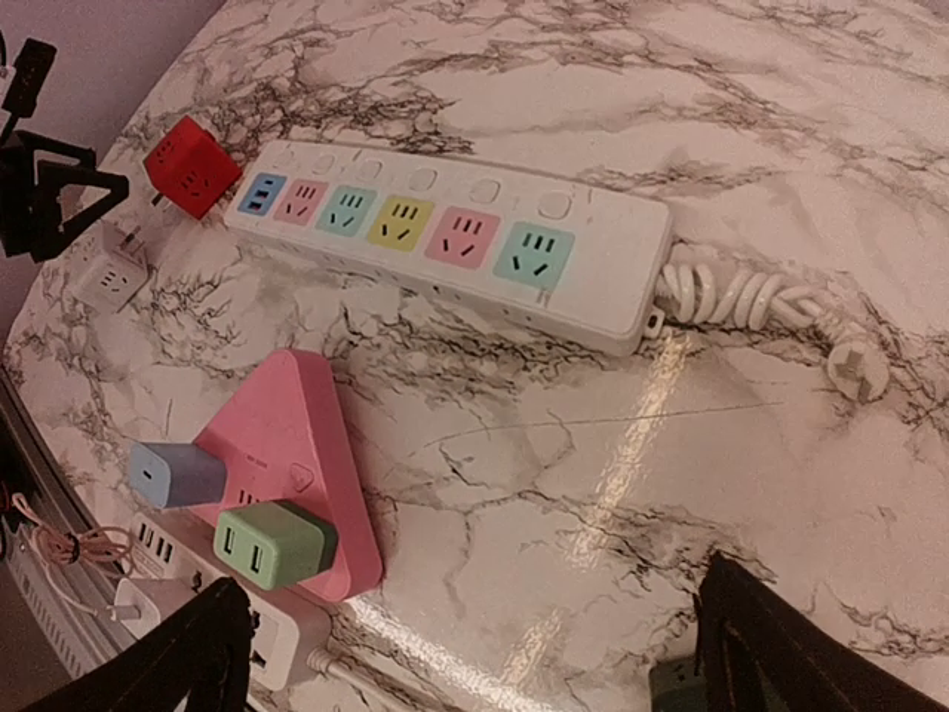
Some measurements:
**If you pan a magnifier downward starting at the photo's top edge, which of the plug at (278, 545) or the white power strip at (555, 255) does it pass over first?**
the white power strip

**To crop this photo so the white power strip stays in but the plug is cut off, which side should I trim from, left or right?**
left

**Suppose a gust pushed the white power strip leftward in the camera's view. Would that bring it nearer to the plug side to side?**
yes

